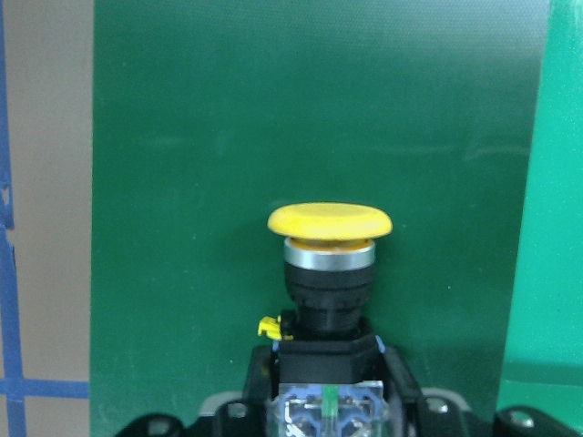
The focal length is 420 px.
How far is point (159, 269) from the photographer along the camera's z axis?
15.0 cm

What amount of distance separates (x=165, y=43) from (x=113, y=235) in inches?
2.67

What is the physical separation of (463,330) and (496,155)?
0.063 meters

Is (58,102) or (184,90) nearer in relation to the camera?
(184,90)

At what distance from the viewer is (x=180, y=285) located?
15.1 cm

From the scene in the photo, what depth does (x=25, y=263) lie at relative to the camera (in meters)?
0.223

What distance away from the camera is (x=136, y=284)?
0.495 feet

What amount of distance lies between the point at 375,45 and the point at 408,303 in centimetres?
8.9

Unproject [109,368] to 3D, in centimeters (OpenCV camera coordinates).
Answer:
(-6.7, 5.5, 15.5)

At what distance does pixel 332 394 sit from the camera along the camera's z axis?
0.434ft

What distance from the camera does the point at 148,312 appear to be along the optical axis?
0.152m

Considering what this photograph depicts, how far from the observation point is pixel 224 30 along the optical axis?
139 millimetres

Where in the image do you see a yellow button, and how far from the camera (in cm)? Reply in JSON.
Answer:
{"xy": [330, 264], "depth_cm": 12.8}

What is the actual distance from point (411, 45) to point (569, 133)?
12.3cm

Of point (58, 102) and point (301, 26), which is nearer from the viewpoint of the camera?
point (301, 26)

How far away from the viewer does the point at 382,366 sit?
14.7cm

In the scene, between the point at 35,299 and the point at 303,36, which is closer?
the point at 303,36

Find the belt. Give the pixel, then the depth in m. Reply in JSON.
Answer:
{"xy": [320, 109], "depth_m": 0.142}

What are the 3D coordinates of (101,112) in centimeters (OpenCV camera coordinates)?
(-6.5, -3.6, 14.3)
